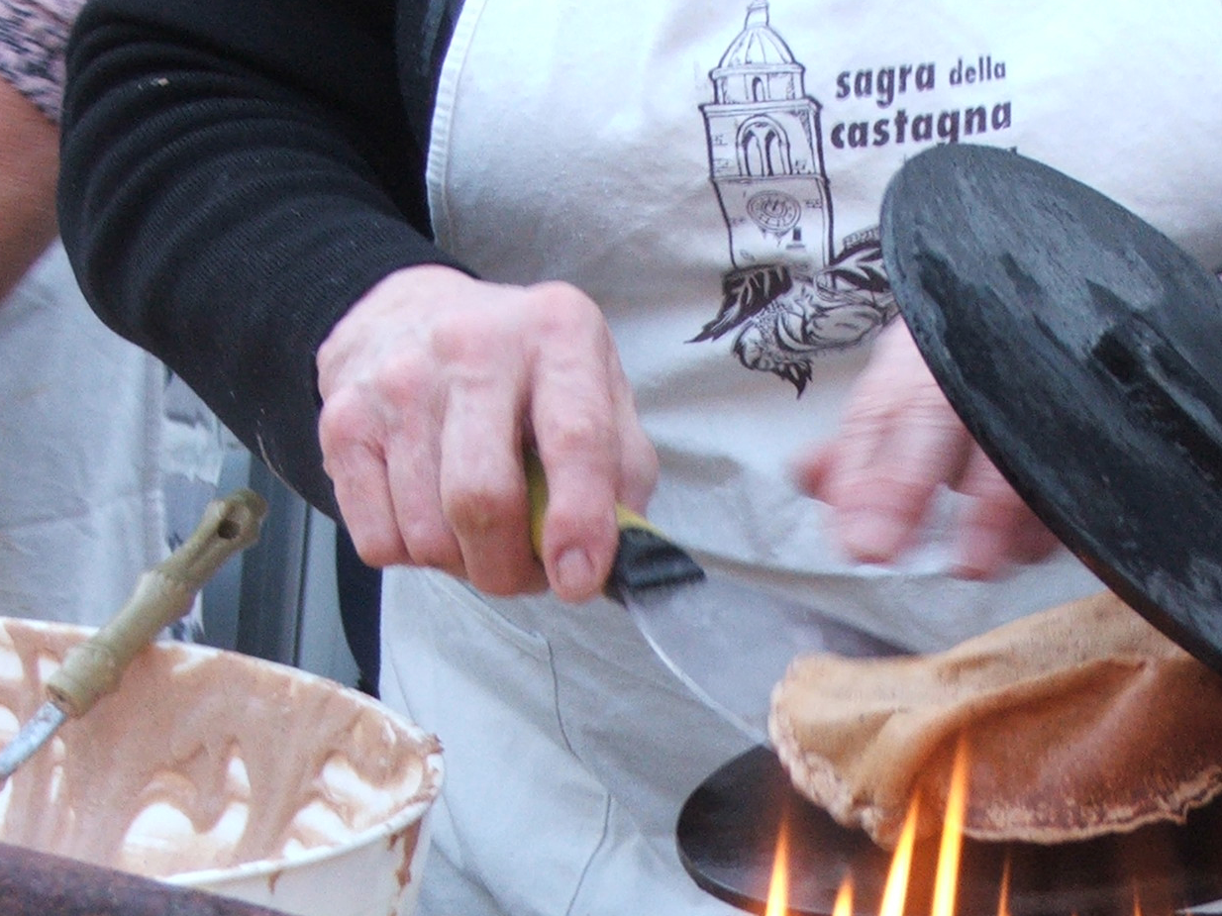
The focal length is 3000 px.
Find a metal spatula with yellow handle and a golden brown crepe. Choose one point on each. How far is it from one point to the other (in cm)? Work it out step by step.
Metal spatula with yellow handle: pixel (712, 617), depth ≈ 94.0 cm
Golden brown crepe: pixel (1023, 732), depth ≈ 86.9 cm
Gap across the image ≈ 10.4 cm
Depth gap = 94.0 - 86.9 = 7.1 cm
Straight-line distance = √(gap across the image² + depth gap²) = √(10.4² + 7.1²) = 12.6 cm
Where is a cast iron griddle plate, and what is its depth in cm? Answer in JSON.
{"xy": [1041, 871], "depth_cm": 85.5}
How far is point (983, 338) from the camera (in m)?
0.80
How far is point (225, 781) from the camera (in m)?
1.13
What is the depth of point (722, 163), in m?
1.11
